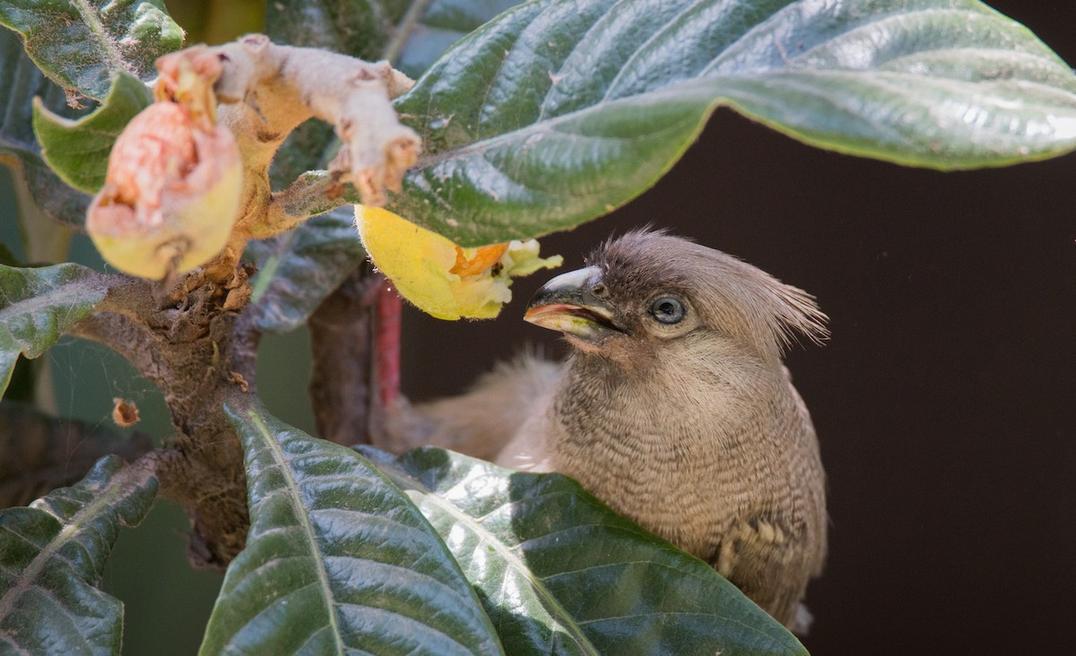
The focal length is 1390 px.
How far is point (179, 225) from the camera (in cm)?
19.5
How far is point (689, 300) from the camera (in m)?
0.33
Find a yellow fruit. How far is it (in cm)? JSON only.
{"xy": [446, 265], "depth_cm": 26.2}
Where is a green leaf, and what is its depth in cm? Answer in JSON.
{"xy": [335, 559], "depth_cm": 24.4}
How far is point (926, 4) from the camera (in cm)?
22.9
